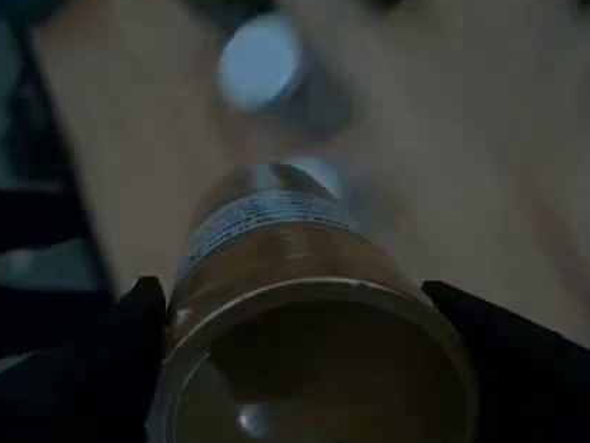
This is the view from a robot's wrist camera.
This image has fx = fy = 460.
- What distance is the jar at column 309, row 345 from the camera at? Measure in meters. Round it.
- 0.09 m
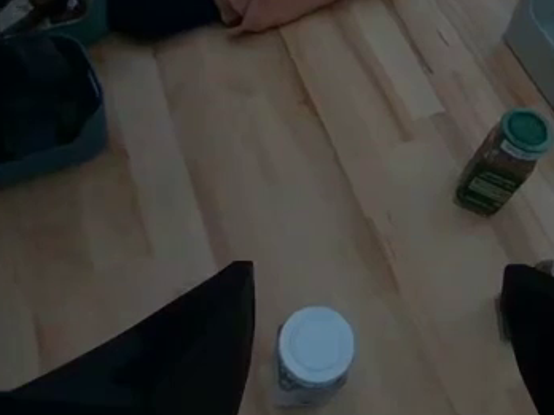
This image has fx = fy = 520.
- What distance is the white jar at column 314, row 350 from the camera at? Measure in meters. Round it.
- 0.30 m
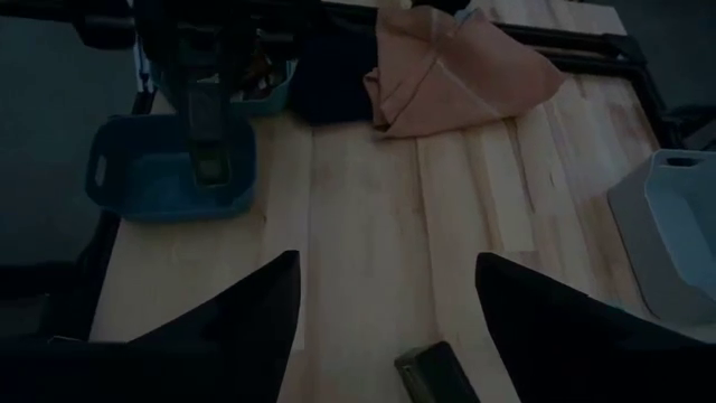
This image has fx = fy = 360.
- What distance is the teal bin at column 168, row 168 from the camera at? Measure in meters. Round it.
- 0.42 m
